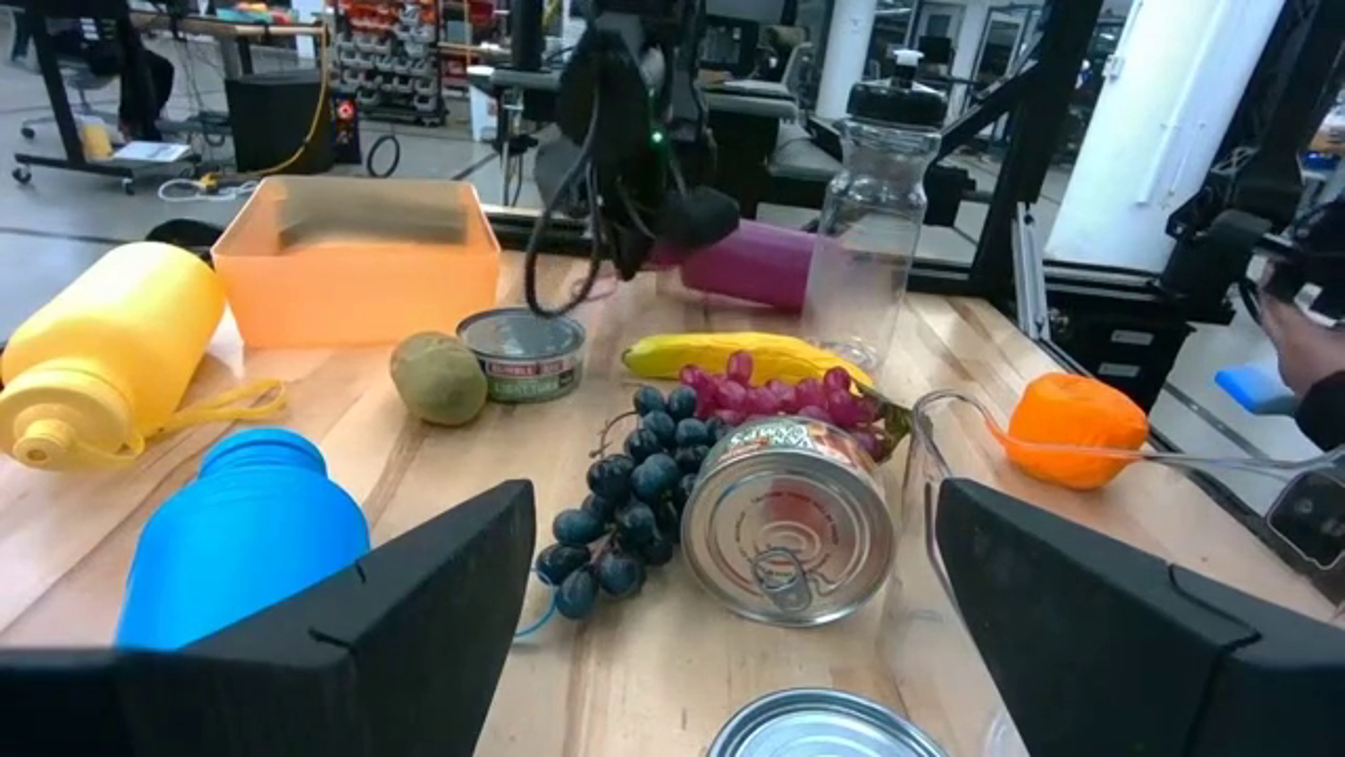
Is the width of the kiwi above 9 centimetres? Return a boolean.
False
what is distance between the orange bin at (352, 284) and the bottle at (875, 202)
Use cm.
37.2
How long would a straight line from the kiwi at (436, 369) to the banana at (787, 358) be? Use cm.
22.6
